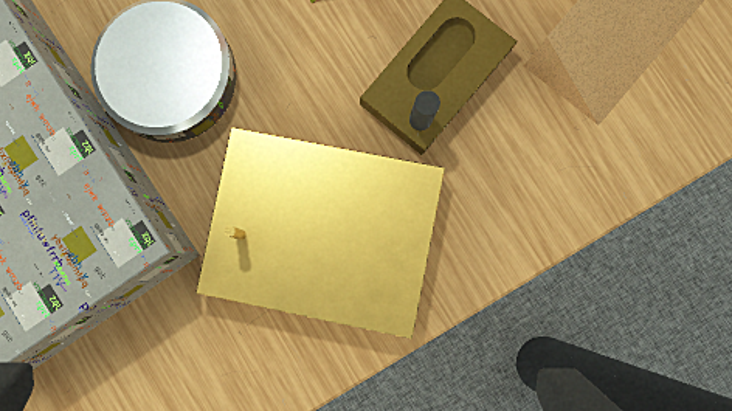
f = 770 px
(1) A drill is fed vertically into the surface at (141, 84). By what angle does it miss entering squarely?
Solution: 0 degrees
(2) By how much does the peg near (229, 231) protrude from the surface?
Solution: 1.6 inches
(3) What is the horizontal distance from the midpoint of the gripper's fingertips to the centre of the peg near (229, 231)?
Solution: 2.7 inches
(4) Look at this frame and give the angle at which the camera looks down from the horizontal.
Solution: 85 degrees
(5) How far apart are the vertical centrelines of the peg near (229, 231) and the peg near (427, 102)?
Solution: 5.0 inches
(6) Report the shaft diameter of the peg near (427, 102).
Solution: 0.5 inches
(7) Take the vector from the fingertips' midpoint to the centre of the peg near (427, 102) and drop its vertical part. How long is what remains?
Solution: 4.8 inches
